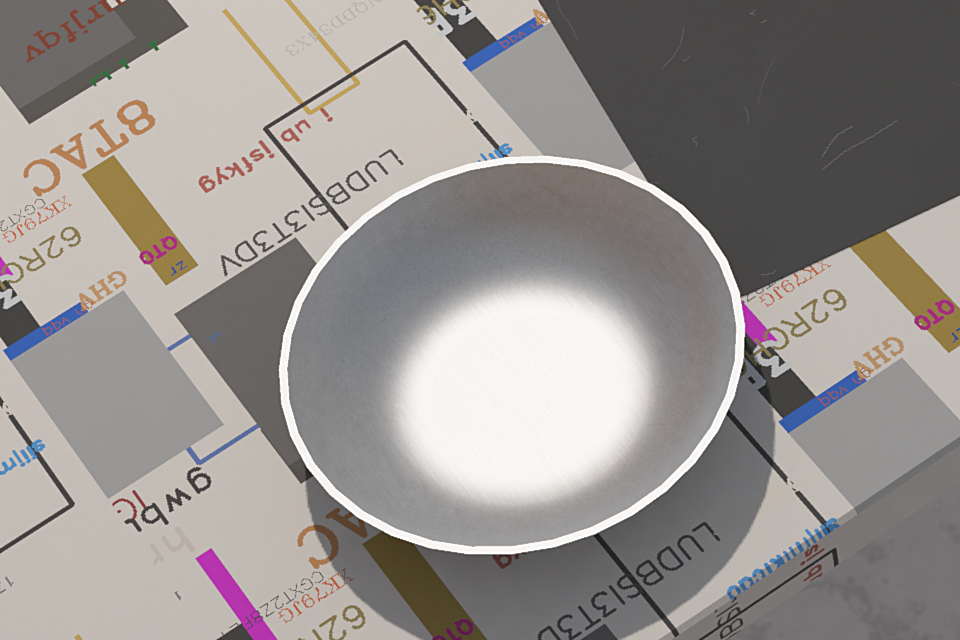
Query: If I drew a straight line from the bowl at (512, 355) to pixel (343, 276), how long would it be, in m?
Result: 0.07 meters
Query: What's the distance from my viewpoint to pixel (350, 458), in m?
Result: 1.25 meters
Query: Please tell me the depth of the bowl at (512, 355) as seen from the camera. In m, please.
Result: 1.28 meters
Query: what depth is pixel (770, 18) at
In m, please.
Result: 1.35 meters
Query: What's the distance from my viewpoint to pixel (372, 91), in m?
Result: 1.37 meters
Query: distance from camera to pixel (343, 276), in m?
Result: 1.28 meters
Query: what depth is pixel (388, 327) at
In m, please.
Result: 1.29 meters
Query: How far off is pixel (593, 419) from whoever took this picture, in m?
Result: 1.26 meters
